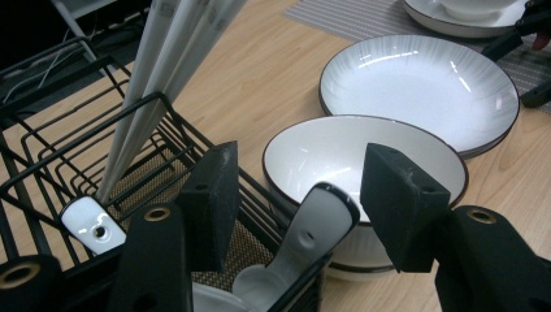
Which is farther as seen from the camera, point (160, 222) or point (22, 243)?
point (22, 243)

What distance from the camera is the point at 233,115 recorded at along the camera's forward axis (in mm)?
337

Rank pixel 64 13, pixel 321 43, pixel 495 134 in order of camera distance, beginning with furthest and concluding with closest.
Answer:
pixel 64 13, pixel 321 43, pixel 495 134

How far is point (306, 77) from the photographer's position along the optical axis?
366mm

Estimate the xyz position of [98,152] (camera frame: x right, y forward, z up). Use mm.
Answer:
(-205, 325, 4)

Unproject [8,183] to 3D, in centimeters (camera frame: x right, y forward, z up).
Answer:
(-10.7, 11.2, -1.1)

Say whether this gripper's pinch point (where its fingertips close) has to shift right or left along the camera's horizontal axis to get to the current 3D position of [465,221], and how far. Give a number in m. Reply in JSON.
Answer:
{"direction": "right", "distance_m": 0.035}

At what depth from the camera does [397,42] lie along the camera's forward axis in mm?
331

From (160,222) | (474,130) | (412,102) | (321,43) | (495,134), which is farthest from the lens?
(321,43)

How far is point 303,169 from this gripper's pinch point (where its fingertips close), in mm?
94

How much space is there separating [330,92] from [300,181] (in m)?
0.135

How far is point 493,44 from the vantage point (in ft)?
1.050

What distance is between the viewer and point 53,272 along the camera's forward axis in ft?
0.180

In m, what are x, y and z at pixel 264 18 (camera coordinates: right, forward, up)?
(-0.019, 0.474, 0.232)

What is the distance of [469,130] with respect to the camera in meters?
0.262

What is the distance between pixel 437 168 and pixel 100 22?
2212 mm

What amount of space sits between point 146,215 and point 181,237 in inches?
0.54

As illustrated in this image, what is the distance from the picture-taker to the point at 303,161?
8.16 inches

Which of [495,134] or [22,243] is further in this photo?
[22,243]

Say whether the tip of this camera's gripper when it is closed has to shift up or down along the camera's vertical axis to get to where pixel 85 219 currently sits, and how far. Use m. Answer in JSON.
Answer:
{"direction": "down", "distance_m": 0.022}

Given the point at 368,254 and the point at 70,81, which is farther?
the point at 70,81

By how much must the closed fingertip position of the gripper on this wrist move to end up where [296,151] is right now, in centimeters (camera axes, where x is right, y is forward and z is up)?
(0.6, 9.1, 1.1)

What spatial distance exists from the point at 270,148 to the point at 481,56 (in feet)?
0.854

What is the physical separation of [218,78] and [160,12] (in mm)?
302

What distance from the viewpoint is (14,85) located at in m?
1.545

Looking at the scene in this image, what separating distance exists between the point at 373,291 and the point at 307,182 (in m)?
0.093

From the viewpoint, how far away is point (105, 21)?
1815 mm
